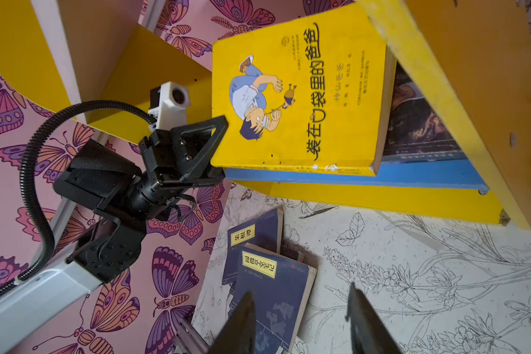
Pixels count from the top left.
| fingertip offset to the worn portrait book at (303, 75) | 0.5 centimetres to the right, 6.1 centimetres up and 16.7 centimetres forward. |
